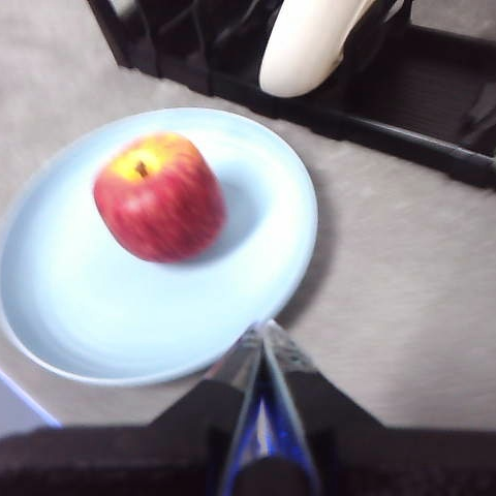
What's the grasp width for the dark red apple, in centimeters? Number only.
6.4
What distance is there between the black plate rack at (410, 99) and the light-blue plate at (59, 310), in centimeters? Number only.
27.6
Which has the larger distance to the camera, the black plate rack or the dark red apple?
black plate rack
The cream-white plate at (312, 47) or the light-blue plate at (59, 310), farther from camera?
light-blue plate
